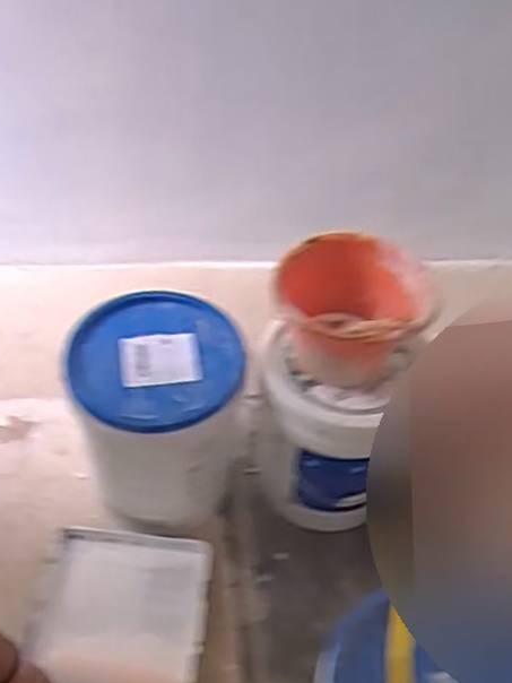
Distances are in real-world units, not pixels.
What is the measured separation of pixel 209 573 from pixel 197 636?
0.450 ft

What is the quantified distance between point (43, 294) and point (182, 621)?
3.205 feet

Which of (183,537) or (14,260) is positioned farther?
(14,260)

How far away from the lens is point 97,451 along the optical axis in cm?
135.6

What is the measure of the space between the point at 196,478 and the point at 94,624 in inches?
12.36

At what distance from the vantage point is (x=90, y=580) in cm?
141.6

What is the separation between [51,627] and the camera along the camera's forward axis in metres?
1.33

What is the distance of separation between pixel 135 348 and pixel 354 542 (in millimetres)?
576

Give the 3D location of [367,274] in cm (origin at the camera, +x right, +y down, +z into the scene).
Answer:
(18.7, -11.1, 139.6)

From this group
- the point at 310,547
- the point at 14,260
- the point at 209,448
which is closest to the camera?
the point at 209,448

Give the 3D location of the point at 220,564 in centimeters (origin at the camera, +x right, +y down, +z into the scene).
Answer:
(-6.6, 42.3, 147.3)

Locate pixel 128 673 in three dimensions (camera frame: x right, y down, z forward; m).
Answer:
(-0.209, 0.549, 1.259)

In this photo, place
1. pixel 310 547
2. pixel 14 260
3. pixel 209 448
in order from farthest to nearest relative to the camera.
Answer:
1. pixel 14 260
2. pixel 310 547
3. pixel 209 448

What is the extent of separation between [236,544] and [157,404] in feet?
1.26

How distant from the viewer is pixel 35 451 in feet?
5.41

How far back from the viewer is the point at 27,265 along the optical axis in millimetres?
2063

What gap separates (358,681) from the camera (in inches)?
39.89

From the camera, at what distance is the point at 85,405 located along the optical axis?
1277 millimetres

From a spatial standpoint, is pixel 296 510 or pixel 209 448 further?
pixel 296 510

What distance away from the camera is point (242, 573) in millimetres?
1469

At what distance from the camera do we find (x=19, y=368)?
182.5 centimetres

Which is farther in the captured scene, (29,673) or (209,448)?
(209,448)

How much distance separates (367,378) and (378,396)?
0.126 feet
